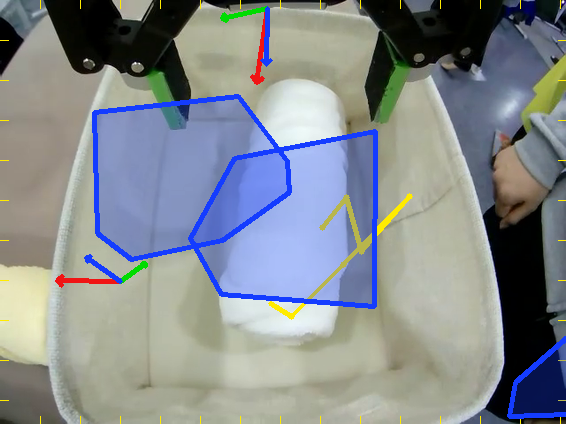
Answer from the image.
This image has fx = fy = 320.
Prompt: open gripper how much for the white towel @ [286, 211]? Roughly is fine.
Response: 8 centimetres

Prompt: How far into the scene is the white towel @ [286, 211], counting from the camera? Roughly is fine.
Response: 21 centimetres

